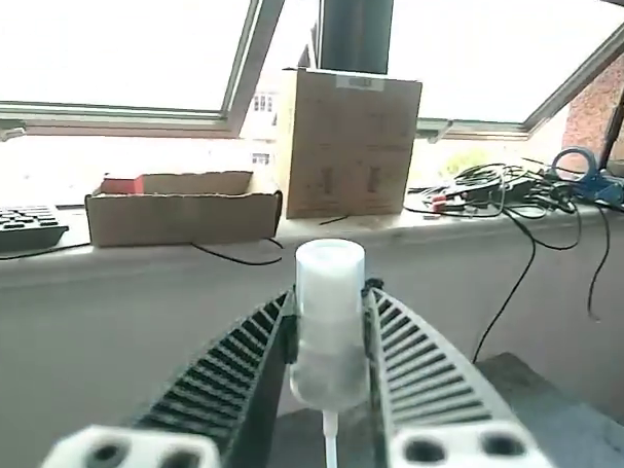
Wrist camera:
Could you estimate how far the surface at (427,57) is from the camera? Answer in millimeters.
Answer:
About 861 mm.
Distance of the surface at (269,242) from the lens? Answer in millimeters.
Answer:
About 495 mm.
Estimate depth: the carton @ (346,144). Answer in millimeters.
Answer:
About 562 mm.
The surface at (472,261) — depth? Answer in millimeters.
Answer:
About 696 mm.
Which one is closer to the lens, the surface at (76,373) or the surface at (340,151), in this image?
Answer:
The surface at (76,373).
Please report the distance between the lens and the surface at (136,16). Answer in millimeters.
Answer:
About 606 mm.
